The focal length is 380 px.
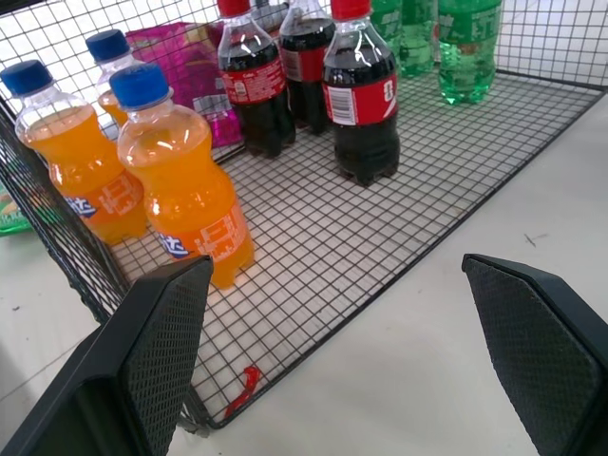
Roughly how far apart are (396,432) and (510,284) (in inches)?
5.58

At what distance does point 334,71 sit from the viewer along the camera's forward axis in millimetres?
286

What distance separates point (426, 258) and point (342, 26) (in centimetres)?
18.2

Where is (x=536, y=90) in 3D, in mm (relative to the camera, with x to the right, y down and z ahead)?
(263, -158, 413)

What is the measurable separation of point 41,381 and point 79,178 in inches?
6.06

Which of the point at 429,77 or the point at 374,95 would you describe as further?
the point at 429,77

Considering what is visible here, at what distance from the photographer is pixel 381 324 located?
240 mm

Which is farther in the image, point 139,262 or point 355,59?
point 139,262

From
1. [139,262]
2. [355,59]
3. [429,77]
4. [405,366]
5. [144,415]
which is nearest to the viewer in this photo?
[144,415]

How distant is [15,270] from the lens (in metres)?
0.355

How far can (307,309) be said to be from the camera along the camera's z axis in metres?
0.259

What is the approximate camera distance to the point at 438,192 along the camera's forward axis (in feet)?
1.054

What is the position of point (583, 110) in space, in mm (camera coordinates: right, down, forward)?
(278, -120, 362)

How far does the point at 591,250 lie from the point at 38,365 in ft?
1.305

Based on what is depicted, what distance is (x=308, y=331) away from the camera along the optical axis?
0.248 metres

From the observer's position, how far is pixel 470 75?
0.393 m

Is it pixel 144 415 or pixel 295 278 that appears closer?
pixel 144 415

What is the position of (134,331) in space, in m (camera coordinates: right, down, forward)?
(-0.029, 0.017, 0.065)

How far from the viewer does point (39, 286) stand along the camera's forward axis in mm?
332

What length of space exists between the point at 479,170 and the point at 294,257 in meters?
0.184

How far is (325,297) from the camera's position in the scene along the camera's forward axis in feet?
0.866

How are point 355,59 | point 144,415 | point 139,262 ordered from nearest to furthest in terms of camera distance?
point 144,415 → point 355,59 → point 139,262

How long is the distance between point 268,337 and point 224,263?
61mm
